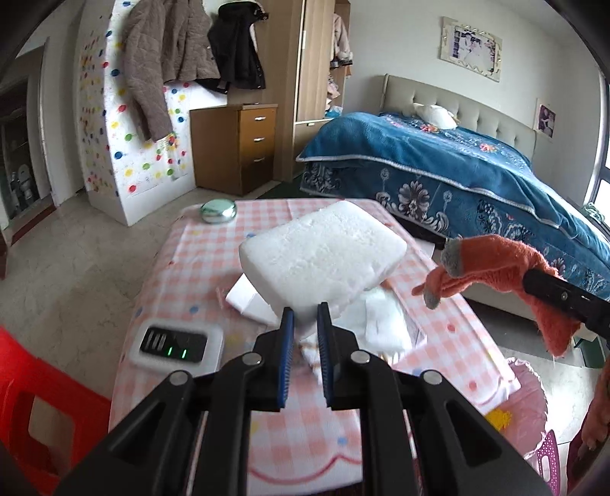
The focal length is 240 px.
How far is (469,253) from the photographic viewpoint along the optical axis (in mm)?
142

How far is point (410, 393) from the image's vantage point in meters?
0.06

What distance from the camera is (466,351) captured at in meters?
0.21

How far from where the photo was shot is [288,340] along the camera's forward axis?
8.8 centimetres

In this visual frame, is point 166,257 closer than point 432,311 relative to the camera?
No

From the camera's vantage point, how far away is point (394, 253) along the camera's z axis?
0.15 metres

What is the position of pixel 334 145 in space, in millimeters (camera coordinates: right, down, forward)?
(76, -281, 538)

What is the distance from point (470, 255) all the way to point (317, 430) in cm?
18.1

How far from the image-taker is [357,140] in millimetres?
513

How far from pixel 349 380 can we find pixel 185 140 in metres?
1.68

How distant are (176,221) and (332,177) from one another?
1.441 ft

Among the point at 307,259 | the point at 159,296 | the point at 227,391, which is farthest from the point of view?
the point at 159,296

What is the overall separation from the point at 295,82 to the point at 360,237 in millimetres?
1563

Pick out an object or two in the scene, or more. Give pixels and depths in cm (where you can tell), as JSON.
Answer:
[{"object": "pink checked table", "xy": [183, 260], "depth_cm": 30.9}, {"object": "green round tin", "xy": [218, 211], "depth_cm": 38.3}, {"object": "red stool", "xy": [63, 391]}, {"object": "white foam block", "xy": [324, 256], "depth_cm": 14.2}, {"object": "bed", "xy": [458, 179], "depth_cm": 47.7}]

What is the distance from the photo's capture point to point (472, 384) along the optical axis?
0.588ft

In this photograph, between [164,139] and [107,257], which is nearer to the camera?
[107,257]

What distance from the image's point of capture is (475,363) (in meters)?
0.20

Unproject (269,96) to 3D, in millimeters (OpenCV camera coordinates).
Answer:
(-240, -1115, 1340)
